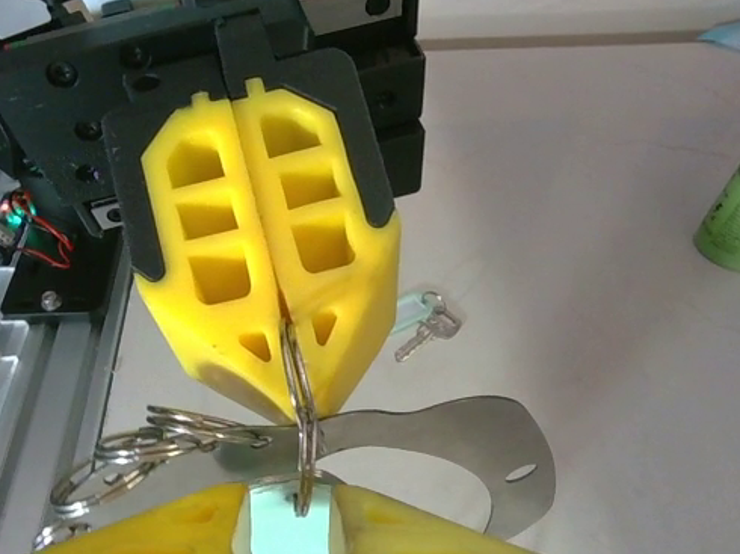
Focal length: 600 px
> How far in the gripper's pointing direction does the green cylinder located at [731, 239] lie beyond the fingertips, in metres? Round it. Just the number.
0.30
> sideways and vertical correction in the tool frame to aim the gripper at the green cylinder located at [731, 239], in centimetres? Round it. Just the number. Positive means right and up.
(29, -7)
